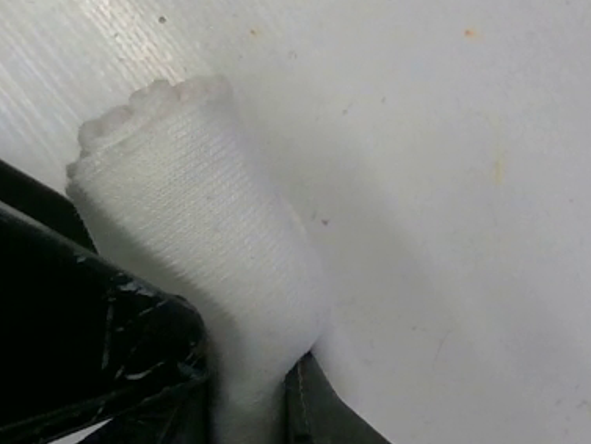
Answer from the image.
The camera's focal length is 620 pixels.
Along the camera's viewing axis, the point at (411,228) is three hundred twenty millimetres out.
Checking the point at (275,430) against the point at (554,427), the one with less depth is the point at (275,430).
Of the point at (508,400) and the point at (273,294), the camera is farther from the point at (508,400).
